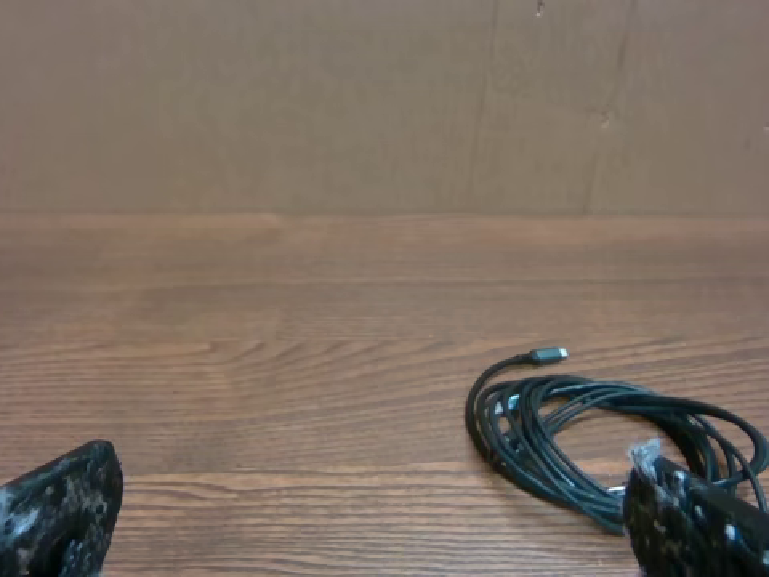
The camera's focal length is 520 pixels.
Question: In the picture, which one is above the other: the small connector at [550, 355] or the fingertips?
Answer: The small connector at [550, 355]

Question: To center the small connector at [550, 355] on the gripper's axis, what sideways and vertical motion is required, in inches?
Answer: Right 4.9 in, down 5.4 in

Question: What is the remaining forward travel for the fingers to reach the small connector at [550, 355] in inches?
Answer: 9.8 in

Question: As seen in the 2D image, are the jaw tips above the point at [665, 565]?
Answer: Yes

